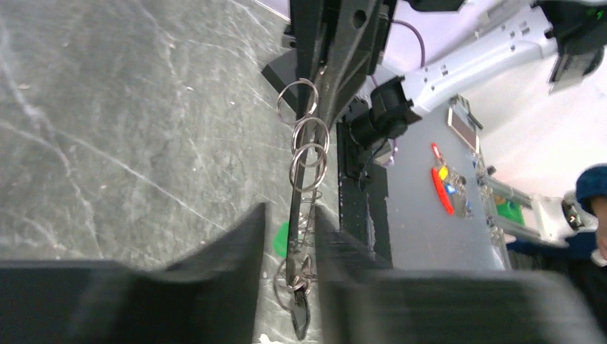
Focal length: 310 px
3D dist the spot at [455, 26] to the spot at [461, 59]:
0.37 m.
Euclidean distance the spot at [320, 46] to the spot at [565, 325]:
0.18 m.
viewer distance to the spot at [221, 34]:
0.53 m.
